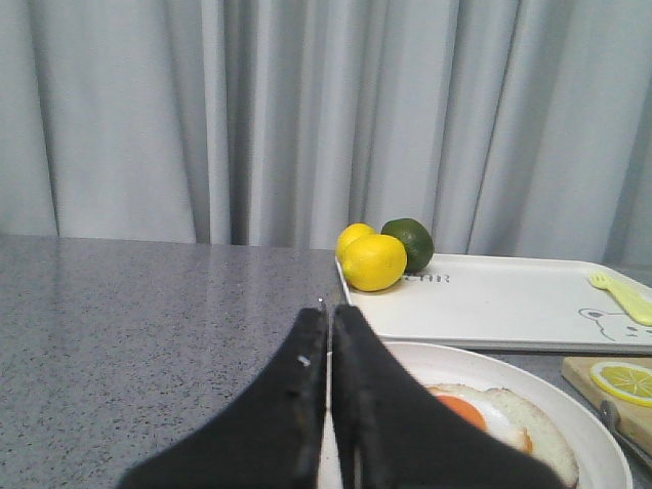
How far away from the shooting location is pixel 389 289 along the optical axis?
0.591m

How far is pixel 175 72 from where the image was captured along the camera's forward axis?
0.695 m

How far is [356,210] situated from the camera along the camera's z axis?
78.0 centimetres

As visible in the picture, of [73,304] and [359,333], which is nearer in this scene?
[359,333]

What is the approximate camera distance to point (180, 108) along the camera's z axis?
0.712 m

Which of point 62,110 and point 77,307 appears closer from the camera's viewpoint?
point 77,307

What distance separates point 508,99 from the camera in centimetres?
71.1

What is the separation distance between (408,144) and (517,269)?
231 millimetres

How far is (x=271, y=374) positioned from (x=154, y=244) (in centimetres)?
66.7

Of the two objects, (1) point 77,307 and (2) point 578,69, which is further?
(2) point 578,69

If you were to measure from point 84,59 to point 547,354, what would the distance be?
0.669 m

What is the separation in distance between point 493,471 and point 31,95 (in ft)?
2.534

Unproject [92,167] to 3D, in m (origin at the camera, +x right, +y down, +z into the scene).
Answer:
(-0.331, -0.109, 0.715)

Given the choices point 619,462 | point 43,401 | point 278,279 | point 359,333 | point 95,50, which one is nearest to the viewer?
point 359,333

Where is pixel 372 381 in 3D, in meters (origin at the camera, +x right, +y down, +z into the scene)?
(0.008, 0.022, 0.083)

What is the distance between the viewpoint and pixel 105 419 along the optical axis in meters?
0.331

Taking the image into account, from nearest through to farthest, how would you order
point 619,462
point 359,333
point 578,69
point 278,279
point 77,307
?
point 359,333, point 619,462, point 77,307, point 278,279, point 578,69

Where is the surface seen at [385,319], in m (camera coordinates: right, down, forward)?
(0.060, 0.075, 0.506)

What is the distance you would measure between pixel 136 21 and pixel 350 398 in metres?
0.687

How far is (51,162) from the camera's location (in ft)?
2.338

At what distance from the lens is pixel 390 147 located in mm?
734

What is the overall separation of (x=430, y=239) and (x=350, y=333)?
1.807 feet

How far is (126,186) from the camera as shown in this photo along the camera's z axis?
0.716 m
